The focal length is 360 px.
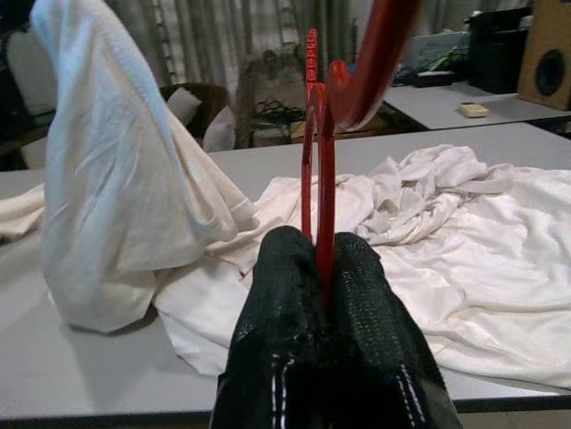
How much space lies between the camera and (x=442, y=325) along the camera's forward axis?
32.8cm

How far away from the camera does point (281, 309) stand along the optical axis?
0.061 meters

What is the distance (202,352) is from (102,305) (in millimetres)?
108

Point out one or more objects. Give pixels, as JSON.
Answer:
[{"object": "red wire", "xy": [327, 179]}]

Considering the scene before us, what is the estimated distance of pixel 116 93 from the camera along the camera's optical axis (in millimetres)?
276

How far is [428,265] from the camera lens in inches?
16.04

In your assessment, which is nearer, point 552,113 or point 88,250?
point 88,250

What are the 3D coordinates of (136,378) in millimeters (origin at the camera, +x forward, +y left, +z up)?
(327, 136, -153)

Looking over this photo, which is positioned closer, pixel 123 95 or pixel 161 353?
pixel 123 95

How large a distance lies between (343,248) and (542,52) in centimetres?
117.2

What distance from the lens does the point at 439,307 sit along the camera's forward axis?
1.140ft

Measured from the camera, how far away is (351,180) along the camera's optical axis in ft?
1.791

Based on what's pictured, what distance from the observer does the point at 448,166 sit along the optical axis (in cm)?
59.2

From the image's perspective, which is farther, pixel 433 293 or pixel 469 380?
pixel 433 293

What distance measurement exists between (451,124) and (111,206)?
0.850m

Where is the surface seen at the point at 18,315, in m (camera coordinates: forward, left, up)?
(0.425, 0.317, -0.124)

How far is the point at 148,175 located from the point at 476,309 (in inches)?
12.95

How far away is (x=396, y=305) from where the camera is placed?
66 mm
